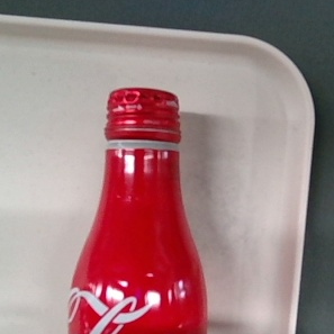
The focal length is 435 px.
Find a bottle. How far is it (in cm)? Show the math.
Position in the image: (136, 311)
Endpoints: (72, 283), (205, 283)
Apparent span = 205 - 72 = 133 px
Physical span ≈ 4.6 cm
Distance from the camera = focal length × physical span / apparent span = 435 × 4.6 / 133 = 15.0 cm
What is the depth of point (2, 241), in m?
0.193
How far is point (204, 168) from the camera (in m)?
0.195
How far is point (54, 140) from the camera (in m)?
0.192
